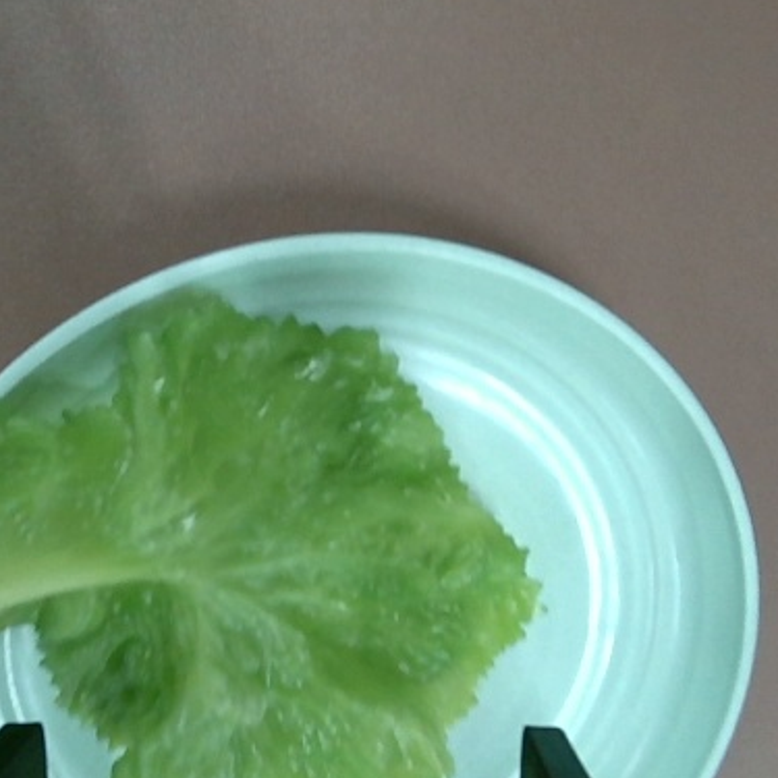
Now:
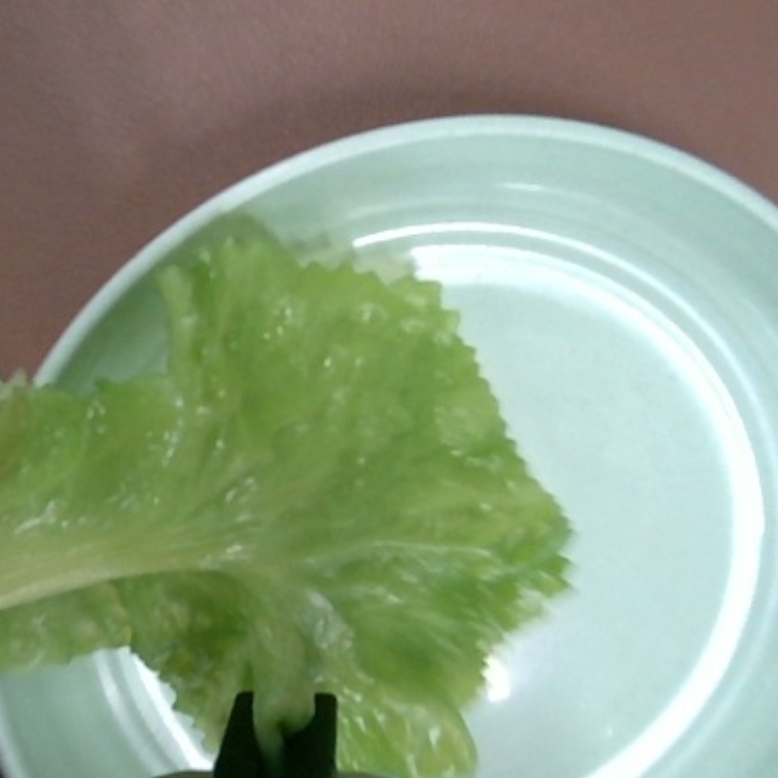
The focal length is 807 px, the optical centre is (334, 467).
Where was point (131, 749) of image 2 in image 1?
out of view
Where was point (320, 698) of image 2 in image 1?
moved
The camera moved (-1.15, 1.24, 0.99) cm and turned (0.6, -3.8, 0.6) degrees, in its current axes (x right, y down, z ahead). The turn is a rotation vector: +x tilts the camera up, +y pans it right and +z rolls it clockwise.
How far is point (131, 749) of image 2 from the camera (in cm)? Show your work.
In image 1: out of view, so can't triangulate
Estimated depth ≈ 18.2 cm
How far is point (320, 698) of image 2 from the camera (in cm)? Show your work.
In image 1: it moved, so can't triangulate
Estimated depth ≈ 16.1 cm
